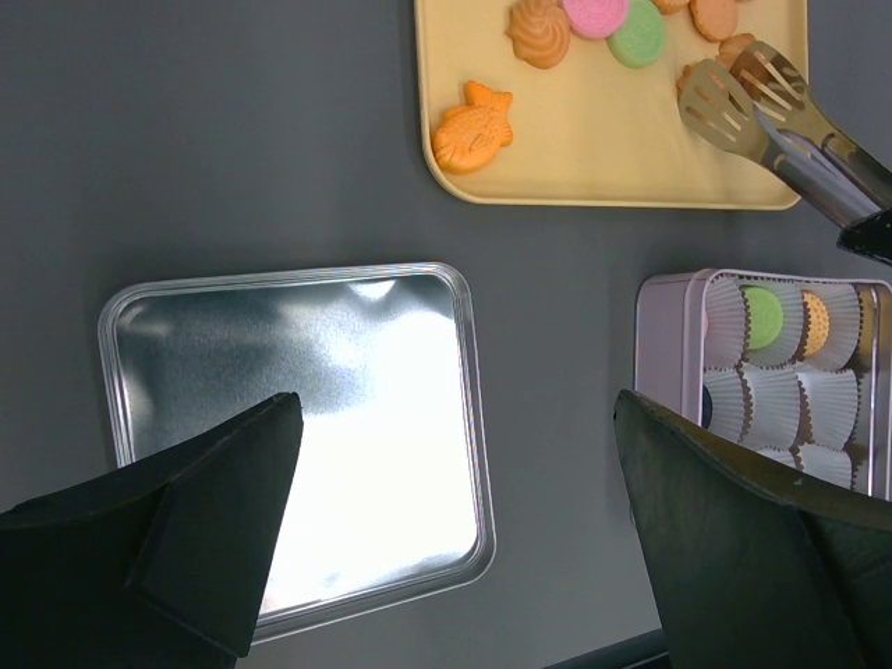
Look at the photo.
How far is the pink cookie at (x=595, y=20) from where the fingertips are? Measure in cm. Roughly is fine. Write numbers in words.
Thirty centimetres.
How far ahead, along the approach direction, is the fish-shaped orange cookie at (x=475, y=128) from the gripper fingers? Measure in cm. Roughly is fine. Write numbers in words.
Twenty centimetres.
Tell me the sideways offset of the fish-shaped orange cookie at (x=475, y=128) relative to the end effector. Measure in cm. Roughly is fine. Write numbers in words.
Right: one centimetre.
